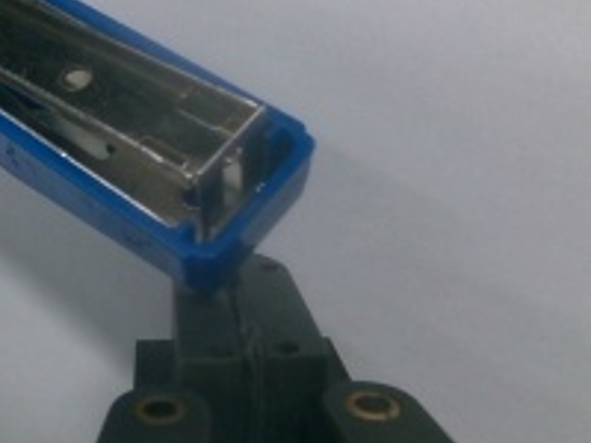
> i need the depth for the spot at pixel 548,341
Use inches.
About 4.8 in from the camera.
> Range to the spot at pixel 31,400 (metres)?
The spot at pixel 31,400 sits about 0.100 m away.
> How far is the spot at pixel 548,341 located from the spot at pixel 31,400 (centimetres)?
It comes to 9.0 cm.
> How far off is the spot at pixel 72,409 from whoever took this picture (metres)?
Looks like 0.100 m.
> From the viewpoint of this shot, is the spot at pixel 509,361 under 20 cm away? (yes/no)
yes
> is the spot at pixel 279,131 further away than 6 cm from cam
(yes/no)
yes
